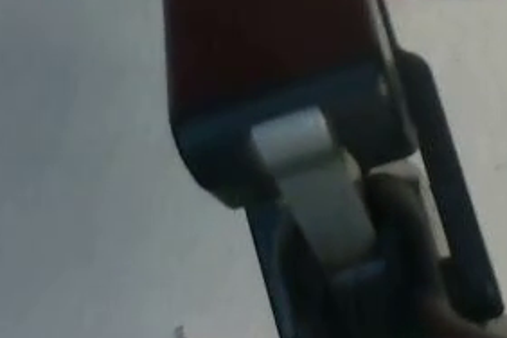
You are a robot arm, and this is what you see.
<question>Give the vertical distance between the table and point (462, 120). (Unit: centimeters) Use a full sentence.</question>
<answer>Measured up from the table, point (462, 120) is at 0.0 cm.</answer>
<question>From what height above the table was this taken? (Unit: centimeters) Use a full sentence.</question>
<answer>The lens's height over the table is 34.2 cm.</answer>
